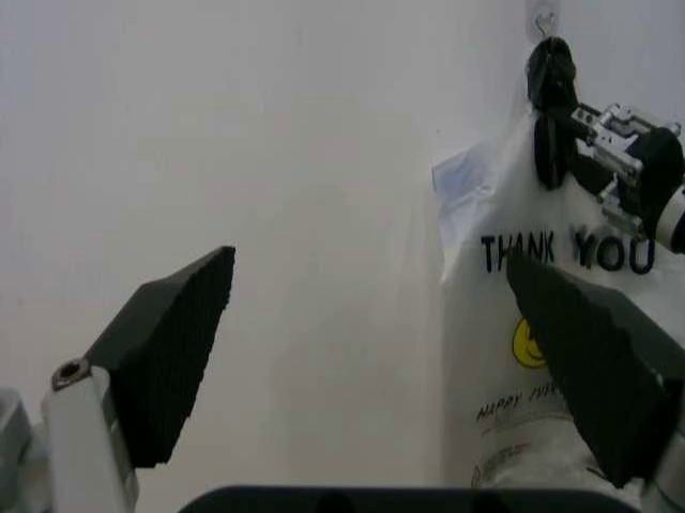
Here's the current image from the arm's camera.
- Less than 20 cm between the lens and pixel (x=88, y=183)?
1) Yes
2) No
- 2
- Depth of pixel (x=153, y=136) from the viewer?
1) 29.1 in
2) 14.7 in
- 2
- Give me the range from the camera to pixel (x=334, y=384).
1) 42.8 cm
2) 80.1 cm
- 1
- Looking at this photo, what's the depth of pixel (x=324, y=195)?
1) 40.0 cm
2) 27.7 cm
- 1
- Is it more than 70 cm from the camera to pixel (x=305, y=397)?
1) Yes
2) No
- 2
